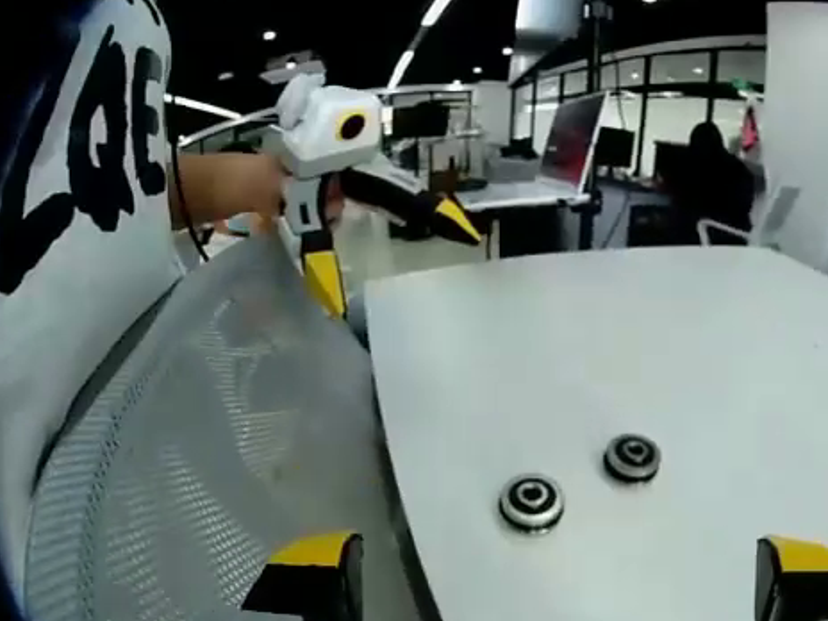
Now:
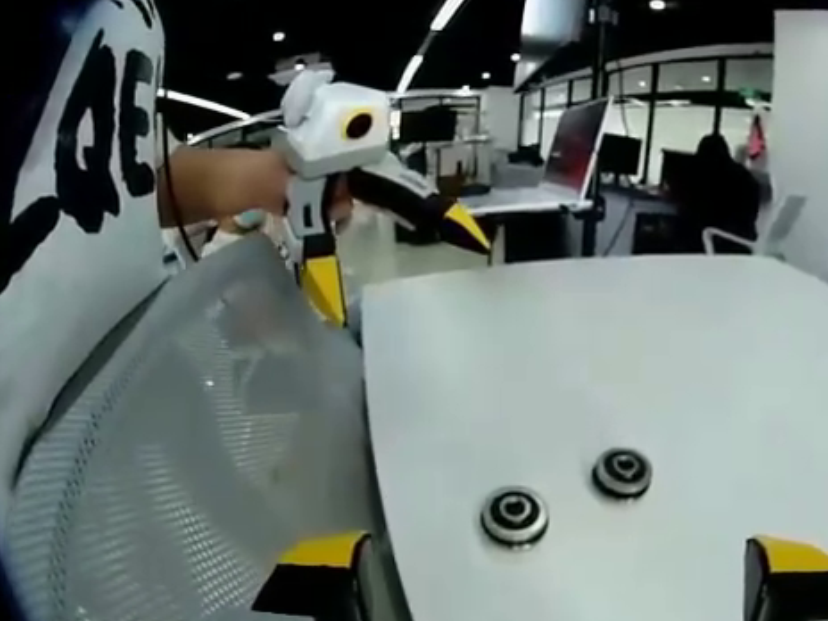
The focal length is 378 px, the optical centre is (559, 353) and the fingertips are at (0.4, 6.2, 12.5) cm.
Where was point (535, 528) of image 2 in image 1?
[552, 513]
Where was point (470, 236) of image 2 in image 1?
[462, 231]
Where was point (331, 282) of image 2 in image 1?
[330, 277]
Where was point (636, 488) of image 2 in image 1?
[645, 471]
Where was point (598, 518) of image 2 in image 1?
[610, 503]
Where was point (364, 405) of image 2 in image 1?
[375, 400]
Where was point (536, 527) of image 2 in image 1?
[552, 512]
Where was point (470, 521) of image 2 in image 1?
[488, 508]
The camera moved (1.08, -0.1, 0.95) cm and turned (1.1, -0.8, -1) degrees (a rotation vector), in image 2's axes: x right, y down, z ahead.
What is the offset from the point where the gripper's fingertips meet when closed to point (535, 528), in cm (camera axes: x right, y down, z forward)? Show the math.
In image 1: (552, 513)
Lens distortion: small
With the camera's turn undone = (552, 513) rotated by (-1.1, 0.8, 1) degrees = (554, 521)
Shift in x = 554 - 535 = 19 px
Pixels from centre = 554 - 559 = -5 px
Depth = (focal length * move right - pixels from centre * move ahead) / shift = (378 * 1.08 - (-5) * 0.95) / 19 = (408.24 - (-4.75)) / 19 = 412.99 / 19 = 21.7 cm
Right of the camera ≈ -1.5 cm
Down from the camera ≈ 10.9 cm
From the fingertips = (right, down, depth) - fingertips = (-1.5, 10.9, 21.7) - (0.4, 6.2, 12.5) = (-1.9, 4.7, 9.2) cm
Between the fingers? no
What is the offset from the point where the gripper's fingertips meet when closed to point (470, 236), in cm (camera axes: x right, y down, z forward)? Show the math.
In image 1: (462, 231)
Lens distortion: small
With the camera's turn undone = (462, 231) rotated by (-1.1, 0.8, 1) degrees = (470, 238)
Shift in y = 238 - 236 = 2 px, too small to triangulate
Depth ≈ 24.9 cm
Right of the camera ≈ -6.2 cm
Down from the camera ≈ -8.1 cm
From the fingertips = (right, down, depth) - fingertips = (-6.2, -8.1, 24.9) - (0.4, 6.2, 12.5) = (-6.6, -14.3, 12.4) cm
Between the fingers? no
